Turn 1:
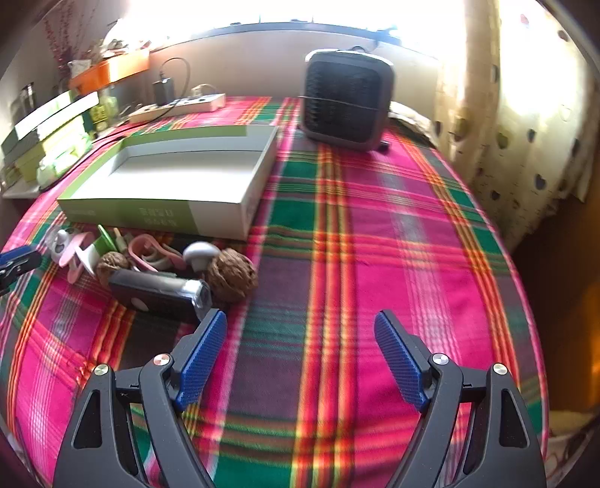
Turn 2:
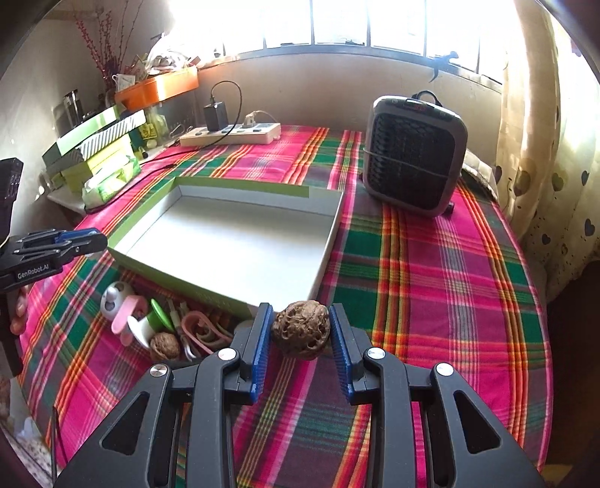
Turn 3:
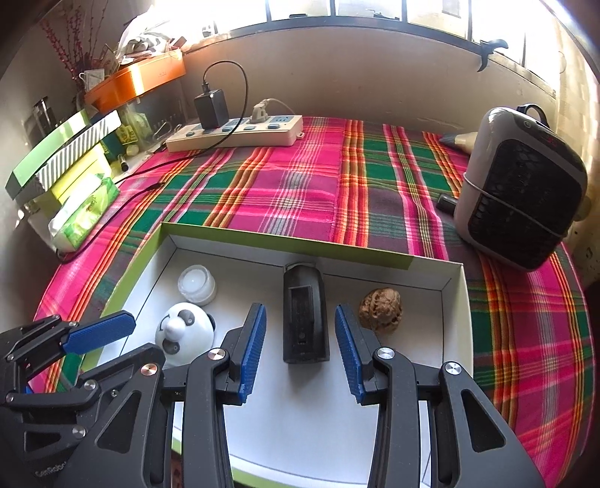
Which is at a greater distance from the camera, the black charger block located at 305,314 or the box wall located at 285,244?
box wall

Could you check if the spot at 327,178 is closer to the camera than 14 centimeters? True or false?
False.

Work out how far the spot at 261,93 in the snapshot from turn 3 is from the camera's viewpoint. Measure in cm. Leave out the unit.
42.9

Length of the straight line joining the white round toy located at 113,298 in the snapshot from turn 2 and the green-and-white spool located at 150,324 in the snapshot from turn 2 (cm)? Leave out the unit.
6.5

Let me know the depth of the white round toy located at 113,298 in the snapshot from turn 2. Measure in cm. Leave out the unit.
16.9

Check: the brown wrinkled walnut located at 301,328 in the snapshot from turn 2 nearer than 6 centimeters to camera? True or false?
False.

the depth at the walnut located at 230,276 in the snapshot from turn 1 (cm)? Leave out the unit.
12.6

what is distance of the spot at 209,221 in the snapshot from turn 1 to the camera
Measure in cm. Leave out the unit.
15.3

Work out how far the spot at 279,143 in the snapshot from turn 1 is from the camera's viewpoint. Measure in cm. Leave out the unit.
28.0

